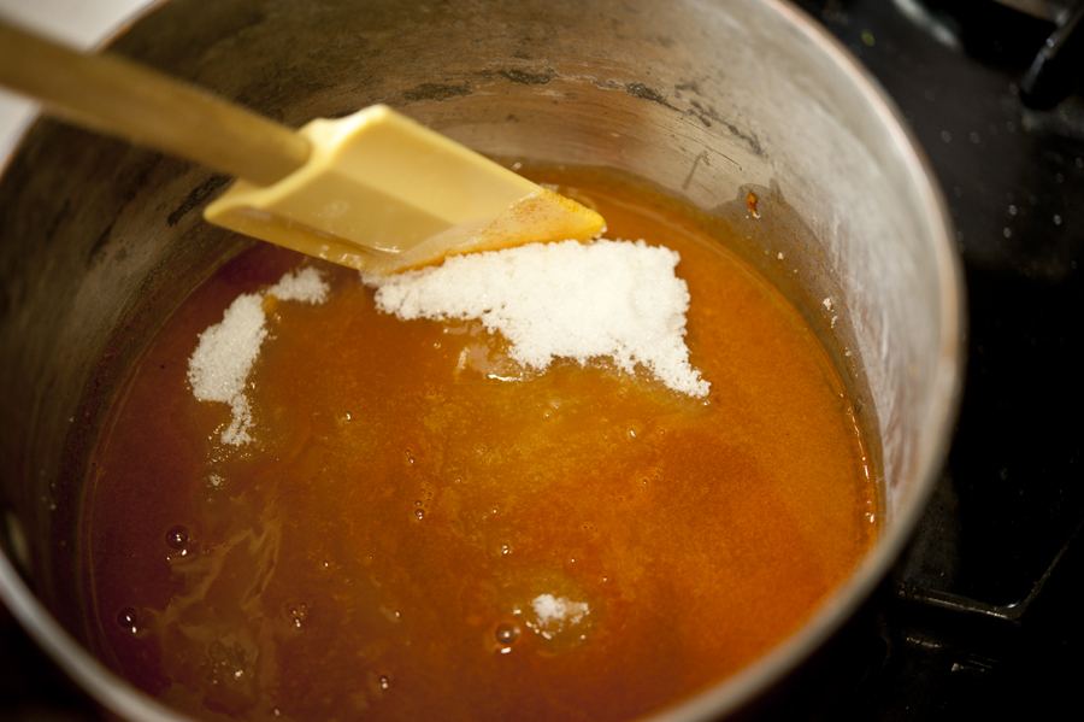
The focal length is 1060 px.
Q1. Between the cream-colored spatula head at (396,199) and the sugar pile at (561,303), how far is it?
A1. approx. 1.8 in

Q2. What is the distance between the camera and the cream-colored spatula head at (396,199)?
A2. approx. 8.4 in

